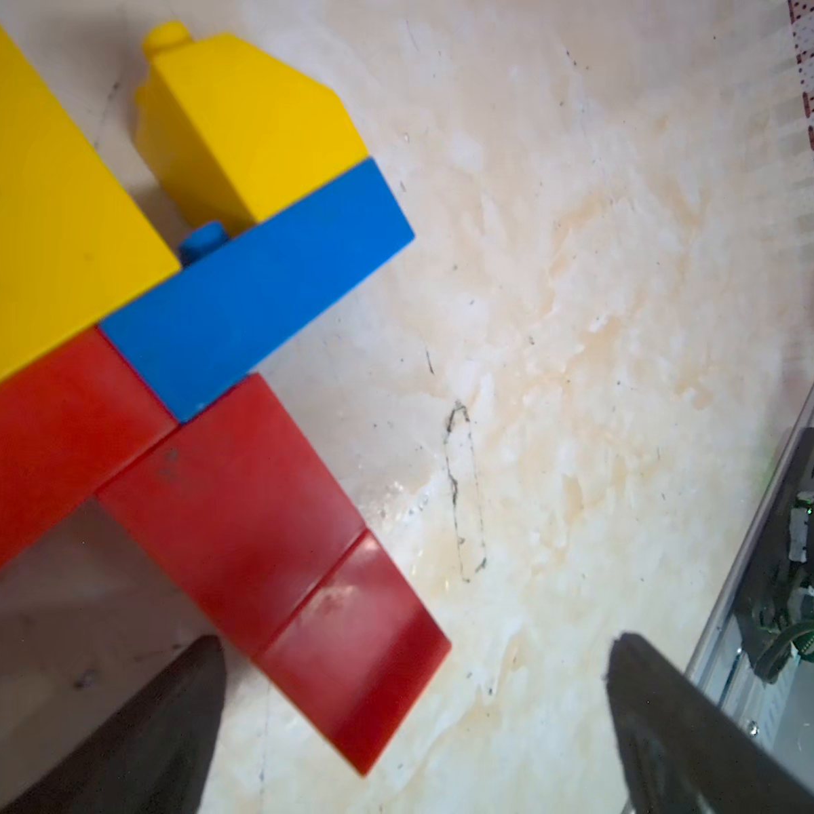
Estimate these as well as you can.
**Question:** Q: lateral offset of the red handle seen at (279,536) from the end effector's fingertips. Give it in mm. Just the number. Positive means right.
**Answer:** -26

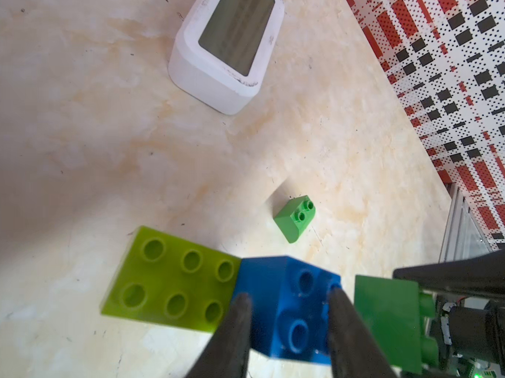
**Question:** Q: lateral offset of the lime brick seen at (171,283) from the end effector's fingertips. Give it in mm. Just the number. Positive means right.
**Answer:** -46

